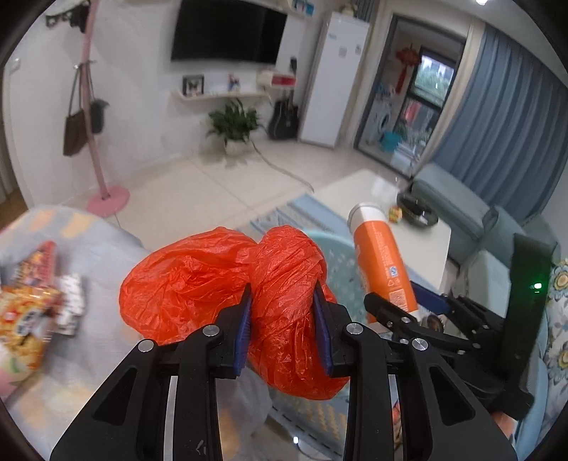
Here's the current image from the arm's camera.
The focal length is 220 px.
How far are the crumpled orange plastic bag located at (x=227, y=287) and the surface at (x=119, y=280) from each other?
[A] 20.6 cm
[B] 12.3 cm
B
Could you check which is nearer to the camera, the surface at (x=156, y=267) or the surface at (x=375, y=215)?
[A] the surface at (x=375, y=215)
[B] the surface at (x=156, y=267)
B
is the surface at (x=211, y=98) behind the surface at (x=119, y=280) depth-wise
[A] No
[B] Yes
B
